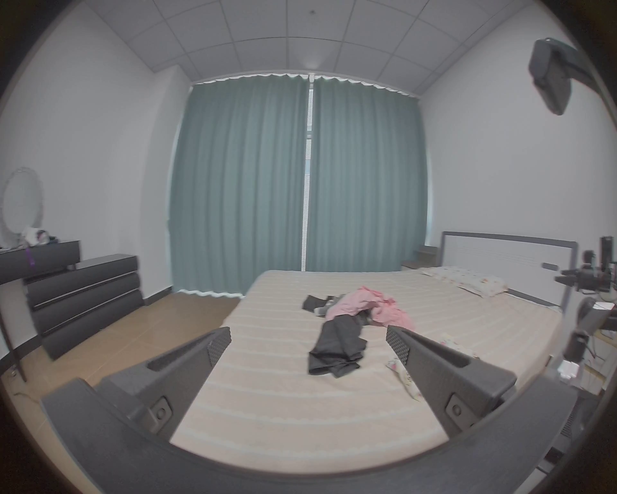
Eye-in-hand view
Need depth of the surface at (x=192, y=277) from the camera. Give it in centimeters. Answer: 181cm
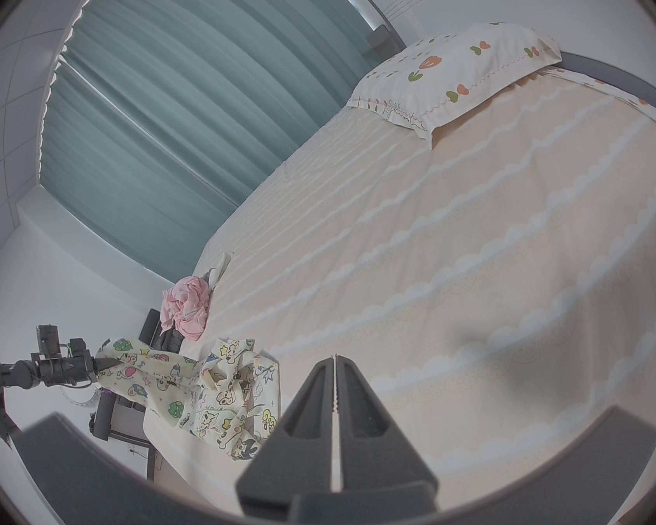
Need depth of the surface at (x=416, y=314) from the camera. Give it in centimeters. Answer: 18cm
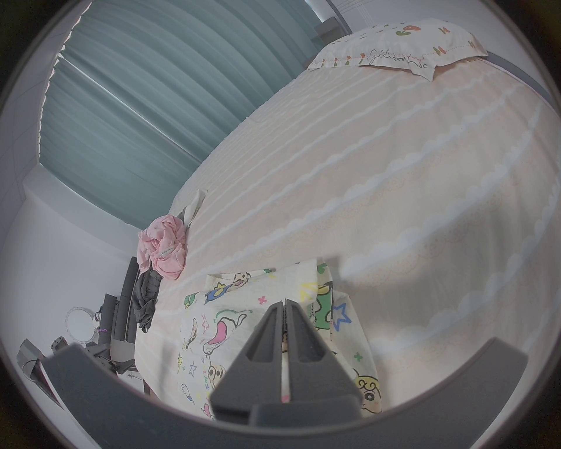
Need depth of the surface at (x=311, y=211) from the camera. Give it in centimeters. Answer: 20cm
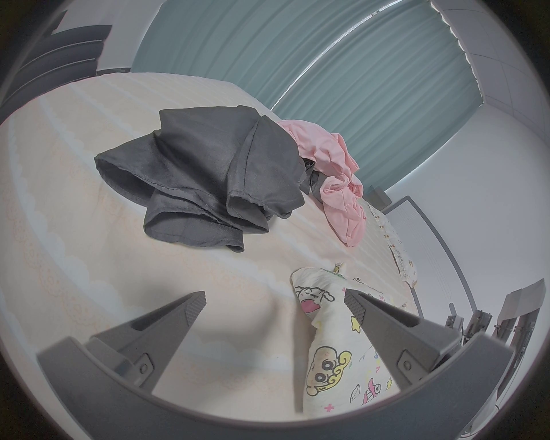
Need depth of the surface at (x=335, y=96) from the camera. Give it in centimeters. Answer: 103cm
